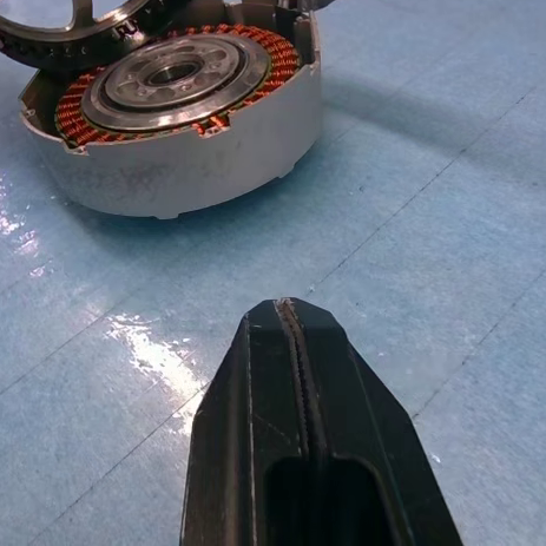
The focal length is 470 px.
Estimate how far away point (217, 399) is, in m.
0.070
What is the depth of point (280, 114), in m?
0.139
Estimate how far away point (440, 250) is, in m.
0.135
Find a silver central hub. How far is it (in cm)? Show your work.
Position in the image: (175, 83)
Edges: (83, 107), (269, 56)
Size in the image = sqrt((269 - 83)^2 + (107 - 56)^2) = 193 px
Real size: about 6.4 cm
Distance from the camera = focal length * real size / size in the image = 470 * 6.4 / 193 = 15.6 cm
